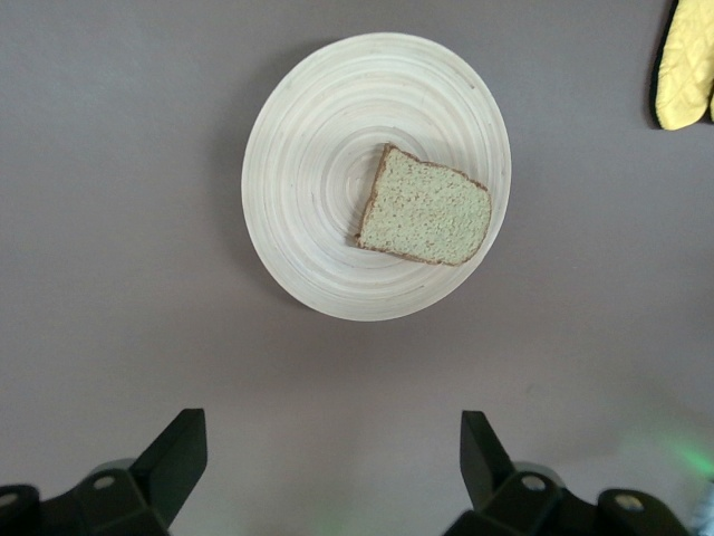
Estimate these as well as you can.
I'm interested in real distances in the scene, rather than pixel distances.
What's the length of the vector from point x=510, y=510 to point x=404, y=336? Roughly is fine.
494 millimeters.

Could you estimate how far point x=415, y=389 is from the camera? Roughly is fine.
619 millimeters.

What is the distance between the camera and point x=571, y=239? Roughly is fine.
612 millimeters.

